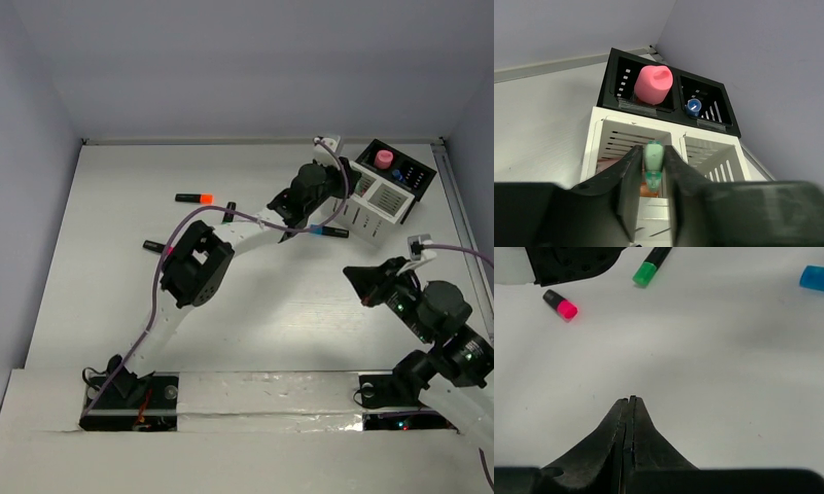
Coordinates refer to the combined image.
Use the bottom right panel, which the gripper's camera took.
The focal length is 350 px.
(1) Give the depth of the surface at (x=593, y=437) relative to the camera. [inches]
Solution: 3.9 inches
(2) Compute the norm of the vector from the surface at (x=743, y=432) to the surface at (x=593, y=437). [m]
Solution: 0.277 meters
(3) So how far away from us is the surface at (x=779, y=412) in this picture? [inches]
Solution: 13.6 inches
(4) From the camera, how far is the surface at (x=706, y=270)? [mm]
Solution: 470 millimeters
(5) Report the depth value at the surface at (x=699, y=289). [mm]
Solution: 463 millimeters
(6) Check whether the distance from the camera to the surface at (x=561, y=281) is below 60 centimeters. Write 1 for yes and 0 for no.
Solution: 1
